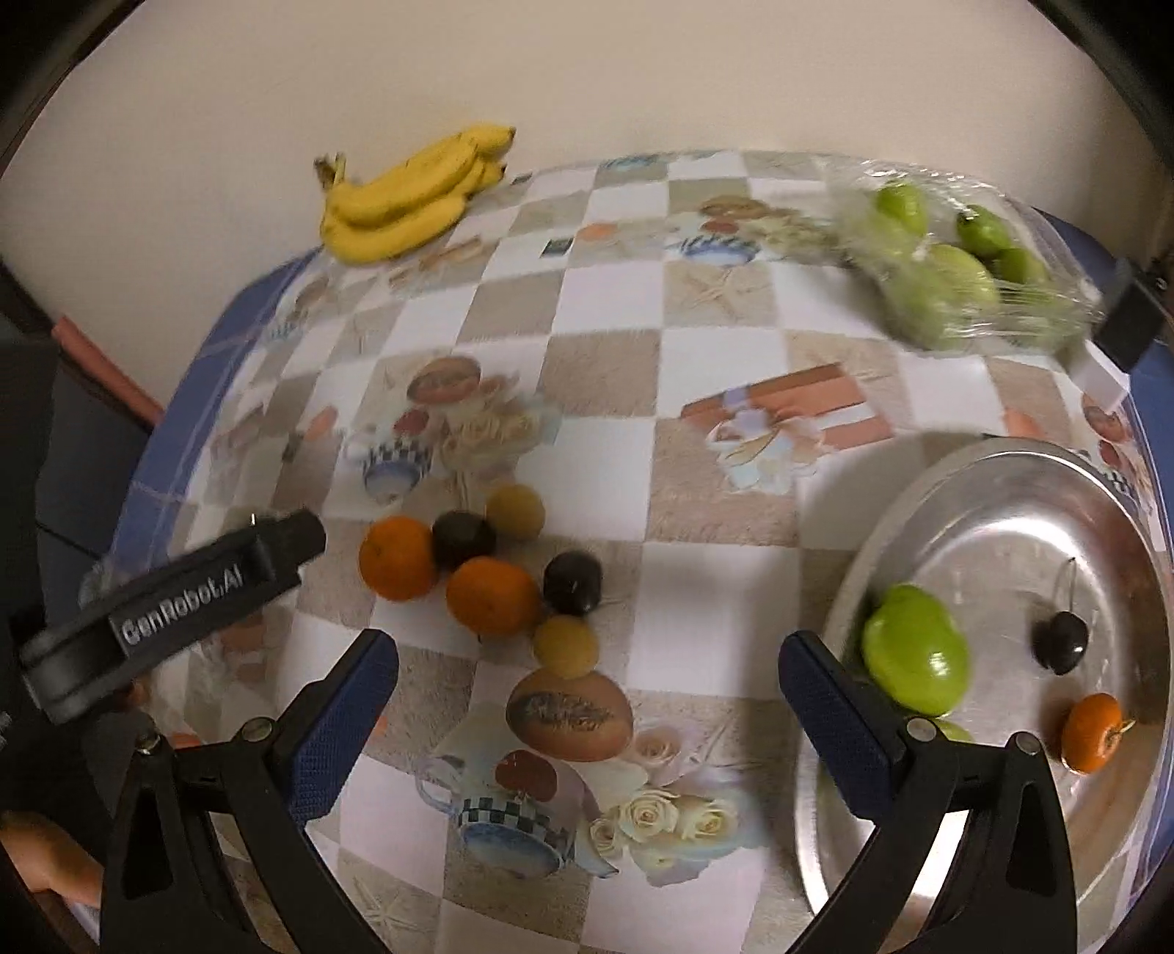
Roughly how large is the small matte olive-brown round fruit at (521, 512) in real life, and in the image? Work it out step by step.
Actual size ~ 2.6 cm
Edges: (486, 506), (544, 516)
Size in pixels = sqrt((544 - 486)**2 + (516 - 506)**2) = 59 px
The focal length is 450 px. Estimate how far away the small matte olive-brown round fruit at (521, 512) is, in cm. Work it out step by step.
Depth = focal length * actual size / size in pixels = 450 * 2.6 / 59 = 19.8 cm
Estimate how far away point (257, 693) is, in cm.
20.5
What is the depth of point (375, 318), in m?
0.315
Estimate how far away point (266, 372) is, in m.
0.343
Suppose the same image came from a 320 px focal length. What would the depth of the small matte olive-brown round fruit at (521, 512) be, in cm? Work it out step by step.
Depth = focal length * actual size / size in pixels = 320 * 2.6 / 59 = 14.1 cm
